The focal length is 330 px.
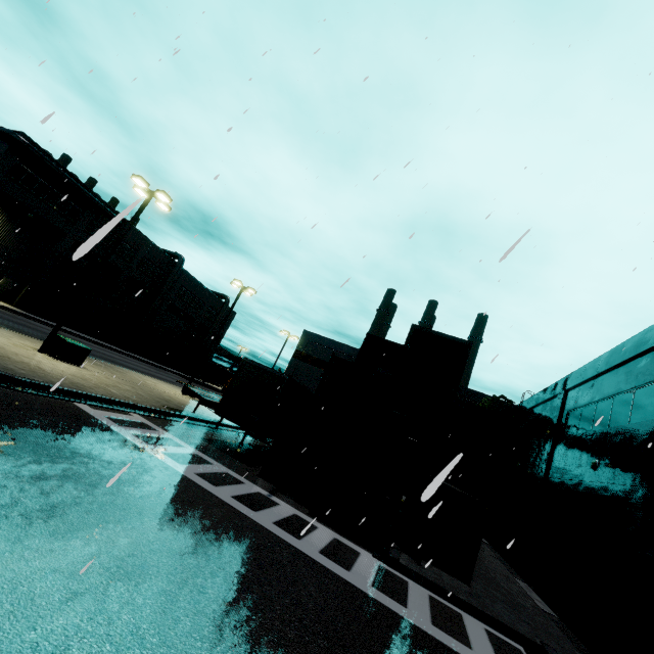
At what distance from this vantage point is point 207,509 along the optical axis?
761 centimetres

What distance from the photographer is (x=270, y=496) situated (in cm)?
1087

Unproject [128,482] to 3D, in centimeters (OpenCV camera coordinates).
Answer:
(-430, 338, 708)

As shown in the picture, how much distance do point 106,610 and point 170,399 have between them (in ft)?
59.4

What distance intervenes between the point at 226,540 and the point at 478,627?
6.70m

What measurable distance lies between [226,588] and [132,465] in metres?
4.49

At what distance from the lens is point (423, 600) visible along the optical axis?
816 centimetres

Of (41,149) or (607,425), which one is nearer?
(607,425)

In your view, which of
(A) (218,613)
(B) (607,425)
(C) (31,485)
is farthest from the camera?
(B) (607,425)

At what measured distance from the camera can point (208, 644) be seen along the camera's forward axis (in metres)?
3.90

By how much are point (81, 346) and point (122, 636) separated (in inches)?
658

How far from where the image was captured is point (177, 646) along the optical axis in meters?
3.67

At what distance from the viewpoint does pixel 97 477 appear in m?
6.68

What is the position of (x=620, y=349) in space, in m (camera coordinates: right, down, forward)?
(12.68, 0.99, 14.12)

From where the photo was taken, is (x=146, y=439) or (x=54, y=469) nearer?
(x=54, y=469)

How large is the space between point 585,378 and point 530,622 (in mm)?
11913

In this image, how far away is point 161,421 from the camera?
47.5ft

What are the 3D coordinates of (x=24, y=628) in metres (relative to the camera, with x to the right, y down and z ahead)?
(-2.87, 2.86, 3.10)

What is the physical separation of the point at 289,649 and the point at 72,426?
793 cm

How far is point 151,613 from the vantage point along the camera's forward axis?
3.96 metres

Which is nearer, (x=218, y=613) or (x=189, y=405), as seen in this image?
(x=218, y=613)

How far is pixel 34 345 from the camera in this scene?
16641 millimetres

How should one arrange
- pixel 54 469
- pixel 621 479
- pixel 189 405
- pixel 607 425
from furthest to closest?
1. pixel 189 405
2. pixel 607 425
3. pixel 621 479
4. pixel 54 469
